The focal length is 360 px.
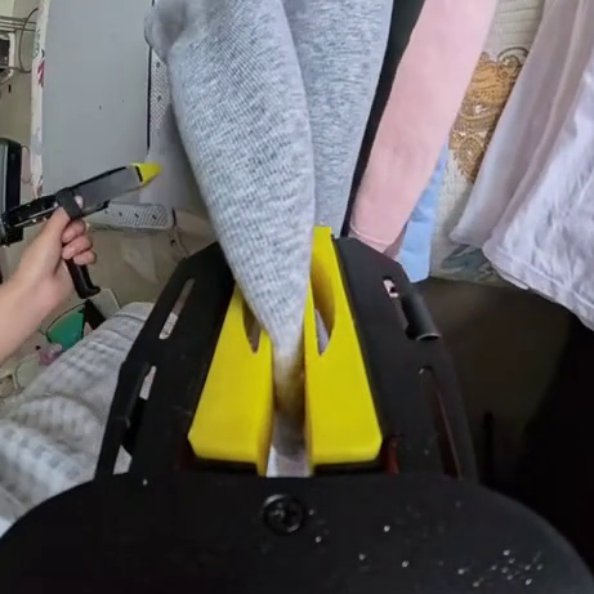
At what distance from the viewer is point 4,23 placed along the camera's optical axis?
1.211 meters

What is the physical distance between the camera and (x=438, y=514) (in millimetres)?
49

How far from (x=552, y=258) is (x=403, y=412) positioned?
0.966 feet

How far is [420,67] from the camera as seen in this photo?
7.85 inches

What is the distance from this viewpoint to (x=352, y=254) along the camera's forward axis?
10.1 centimetres

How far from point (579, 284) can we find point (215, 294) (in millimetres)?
322

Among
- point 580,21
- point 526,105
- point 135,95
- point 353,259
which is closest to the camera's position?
point 353,259

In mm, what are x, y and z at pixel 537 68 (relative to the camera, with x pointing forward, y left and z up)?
(260, -240, 212)

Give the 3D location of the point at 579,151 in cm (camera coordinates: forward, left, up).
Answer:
(22.9, -23.6, 11.0)

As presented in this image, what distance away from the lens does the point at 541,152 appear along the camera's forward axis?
26.0 cm

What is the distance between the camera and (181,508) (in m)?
0.050

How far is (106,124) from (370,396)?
674 millimetres

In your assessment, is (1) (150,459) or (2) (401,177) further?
(2) (401,177)

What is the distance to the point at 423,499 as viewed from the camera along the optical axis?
0.168 feet

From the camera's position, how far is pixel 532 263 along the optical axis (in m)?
0.284

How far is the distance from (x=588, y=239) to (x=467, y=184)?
140 mm

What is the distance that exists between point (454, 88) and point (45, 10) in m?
0.930

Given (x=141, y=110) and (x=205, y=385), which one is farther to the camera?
(x=141, y=110)

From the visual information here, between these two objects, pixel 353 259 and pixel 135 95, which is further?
pixel 135 95

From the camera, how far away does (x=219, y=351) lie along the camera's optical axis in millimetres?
79

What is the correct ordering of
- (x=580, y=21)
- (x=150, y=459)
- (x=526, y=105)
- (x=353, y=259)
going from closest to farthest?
(x=150, y=459) → (x=353, y=259) → (x=580, y=21) → (x=526, y=105)

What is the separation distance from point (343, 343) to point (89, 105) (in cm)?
71.7

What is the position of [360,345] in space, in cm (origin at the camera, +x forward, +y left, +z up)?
(8.0, -1.4, -1.1)
